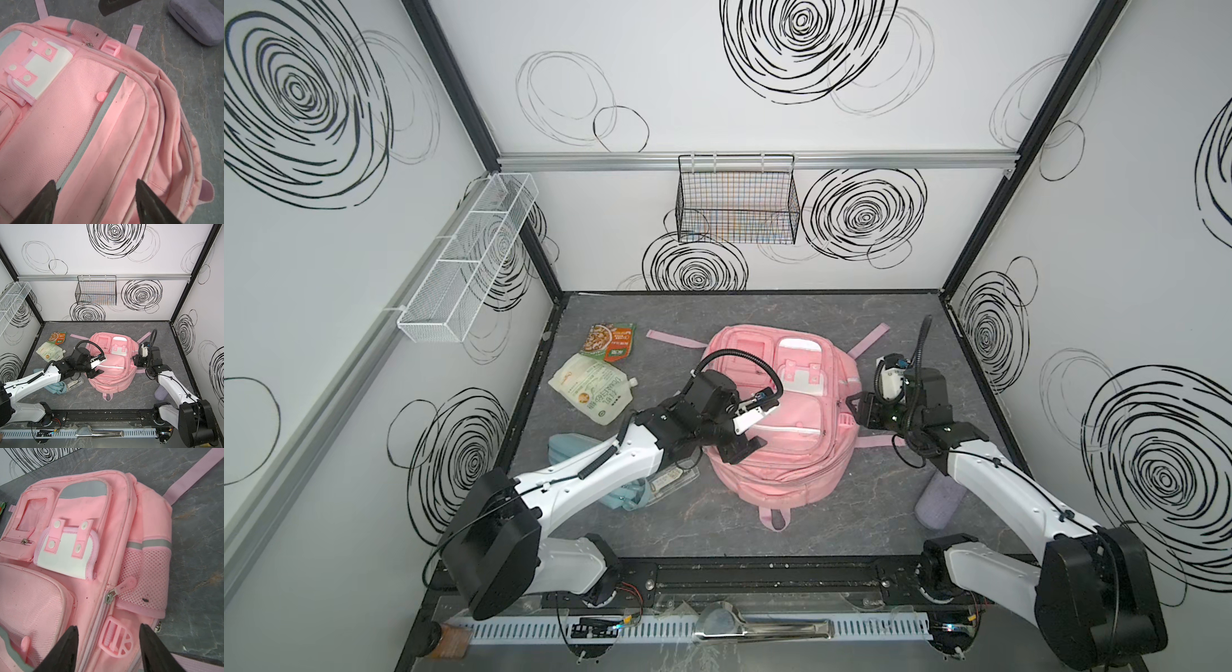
Query: With depth held fixed, what translation aligns the gripper with the lilac case at pixel (199, 21)?
A: 227 millimetres left / 135 millimetres up B: 227 millimetres right / 135 millimetres up C: 227 millimetres left / 135 millimetres down D: 227 millimetres right / 135 millimetres down
Result: B: 227 millimetres right / 135 millimetres up
Query: What's the approach distance from the fingertips to the lilac case at pixel (199, 21)?
A: 407 millimetres B: 262 millimetres
Result: B: 262 millimetres
